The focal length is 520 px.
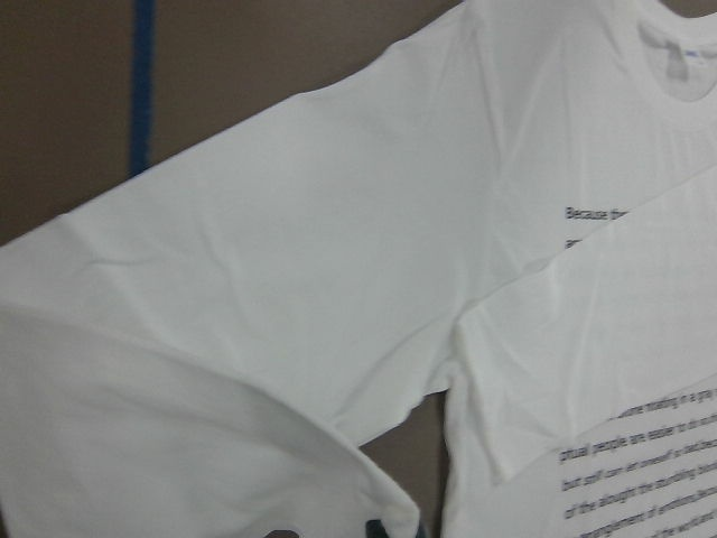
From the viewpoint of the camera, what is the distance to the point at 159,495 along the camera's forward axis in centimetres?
26.3

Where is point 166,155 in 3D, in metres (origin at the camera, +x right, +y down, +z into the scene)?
(-0.099, -0.060, 0.268)

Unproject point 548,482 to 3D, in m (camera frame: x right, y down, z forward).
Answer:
(0.139, 0.154, 0.382)

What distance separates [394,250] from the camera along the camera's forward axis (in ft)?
1.072

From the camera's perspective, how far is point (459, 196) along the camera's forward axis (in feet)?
1.149

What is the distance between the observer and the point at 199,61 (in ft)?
0.907

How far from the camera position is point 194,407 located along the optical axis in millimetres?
266

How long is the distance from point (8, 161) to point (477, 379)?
11.51 inches

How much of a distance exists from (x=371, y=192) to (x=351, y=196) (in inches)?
0.56

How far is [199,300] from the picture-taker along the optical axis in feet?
0.897

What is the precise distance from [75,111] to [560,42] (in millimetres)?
338

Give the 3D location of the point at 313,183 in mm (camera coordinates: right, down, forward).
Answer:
(-27, -52, 303)

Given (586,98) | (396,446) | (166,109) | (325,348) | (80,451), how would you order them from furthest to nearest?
(586,98) → (396,446) → (325,348) → (166,109) → (80,451)

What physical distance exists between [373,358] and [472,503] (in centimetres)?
12.6

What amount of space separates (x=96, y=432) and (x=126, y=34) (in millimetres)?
197

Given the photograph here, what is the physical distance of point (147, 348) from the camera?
261 millimetres

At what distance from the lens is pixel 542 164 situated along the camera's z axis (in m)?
0.384

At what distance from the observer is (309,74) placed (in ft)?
0.997

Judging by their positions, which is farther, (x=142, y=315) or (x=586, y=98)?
(x=586, y=98)

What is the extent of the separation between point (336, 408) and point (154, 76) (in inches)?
8.09

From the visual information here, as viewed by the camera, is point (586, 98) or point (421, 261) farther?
point (586, 98)

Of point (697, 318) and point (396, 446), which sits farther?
point (697, 318)

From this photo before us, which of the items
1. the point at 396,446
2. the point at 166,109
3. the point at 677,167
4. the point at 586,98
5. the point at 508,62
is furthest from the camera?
the point at 677,167
